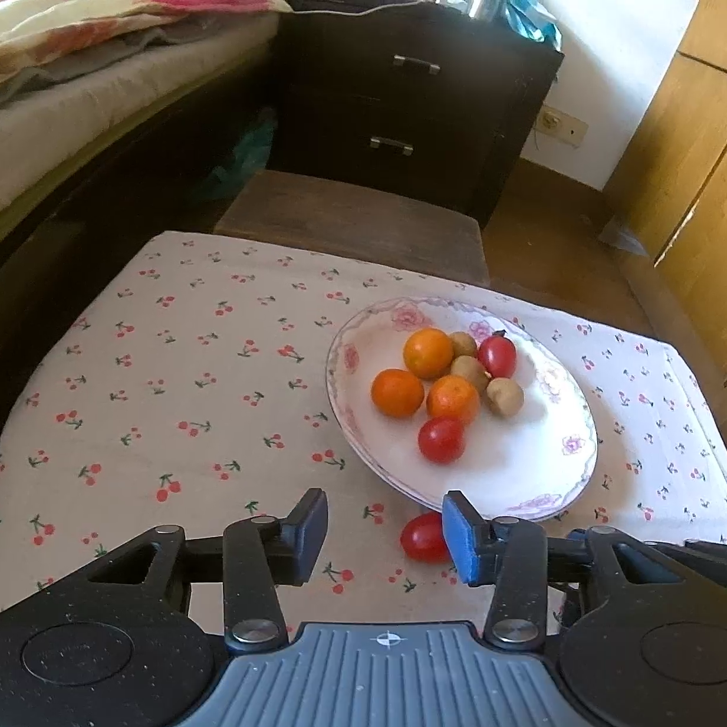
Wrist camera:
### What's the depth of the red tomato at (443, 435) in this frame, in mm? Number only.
255

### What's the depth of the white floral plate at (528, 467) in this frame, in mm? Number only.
281

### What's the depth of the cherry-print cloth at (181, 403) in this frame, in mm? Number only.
251

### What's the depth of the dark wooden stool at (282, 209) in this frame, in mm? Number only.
424

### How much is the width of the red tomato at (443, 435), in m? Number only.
0.027

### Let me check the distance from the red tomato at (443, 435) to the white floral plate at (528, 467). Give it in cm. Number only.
7.1

